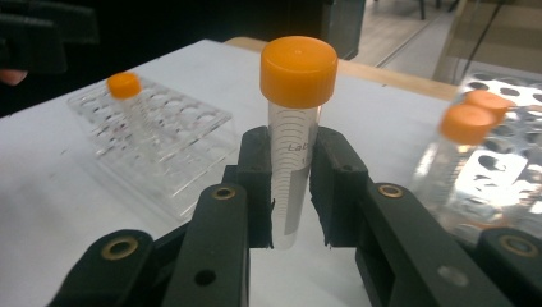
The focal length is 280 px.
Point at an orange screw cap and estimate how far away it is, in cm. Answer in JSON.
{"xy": [123, 82], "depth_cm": 19.1}
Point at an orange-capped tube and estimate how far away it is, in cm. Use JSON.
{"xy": [298, 73], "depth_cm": 6.4}
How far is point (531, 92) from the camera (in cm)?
25.0
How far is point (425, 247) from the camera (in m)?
0.051
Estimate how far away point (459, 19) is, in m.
1.260
